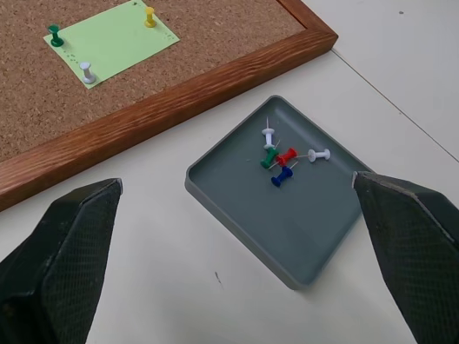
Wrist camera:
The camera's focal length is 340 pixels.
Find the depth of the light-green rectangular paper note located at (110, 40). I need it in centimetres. ~22.8 centimetres
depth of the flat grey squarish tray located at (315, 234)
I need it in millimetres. ~196 millimetres
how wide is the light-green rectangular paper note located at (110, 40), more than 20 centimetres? no
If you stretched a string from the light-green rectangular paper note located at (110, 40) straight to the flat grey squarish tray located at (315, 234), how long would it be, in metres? ~0.179 metres
